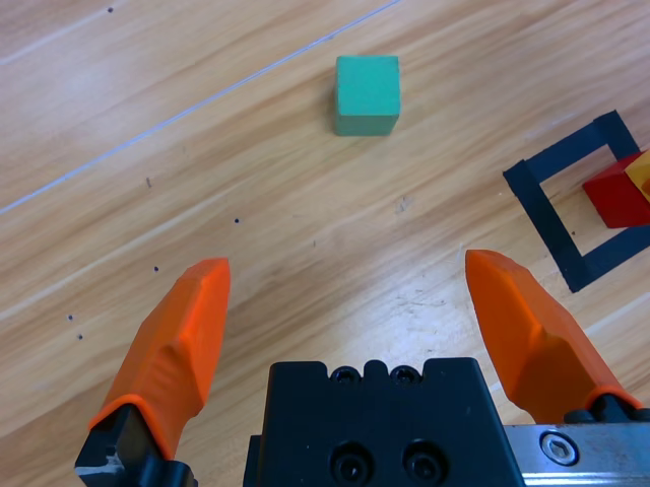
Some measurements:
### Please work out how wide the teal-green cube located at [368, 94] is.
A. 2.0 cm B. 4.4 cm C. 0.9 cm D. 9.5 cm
B

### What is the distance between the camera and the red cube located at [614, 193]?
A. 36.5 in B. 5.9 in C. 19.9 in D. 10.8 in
D

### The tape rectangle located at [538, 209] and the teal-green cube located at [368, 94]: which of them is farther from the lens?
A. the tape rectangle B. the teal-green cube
A

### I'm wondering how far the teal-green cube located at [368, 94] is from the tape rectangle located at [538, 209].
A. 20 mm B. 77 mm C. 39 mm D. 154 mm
D

